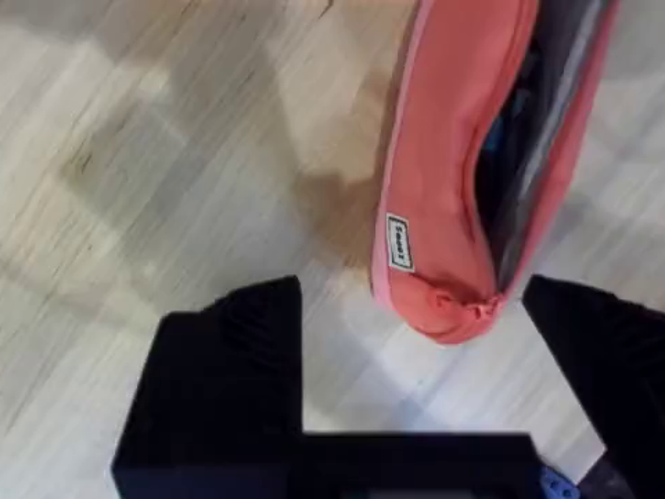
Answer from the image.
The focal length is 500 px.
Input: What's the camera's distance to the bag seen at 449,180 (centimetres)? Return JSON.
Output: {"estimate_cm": 28}
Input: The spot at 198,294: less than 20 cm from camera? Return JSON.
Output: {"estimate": false}
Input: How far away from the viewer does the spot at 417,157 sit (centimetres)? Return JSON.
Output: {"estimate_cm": 30}
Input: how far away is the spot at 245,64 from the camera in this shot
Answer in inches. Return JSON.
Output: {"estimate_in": 12}
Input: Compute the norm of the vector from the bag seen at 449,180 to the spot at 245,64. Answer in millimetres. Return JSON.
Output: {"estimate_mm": 135}
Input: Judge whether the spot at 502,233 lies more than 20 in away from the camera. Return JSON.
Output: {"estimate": false}
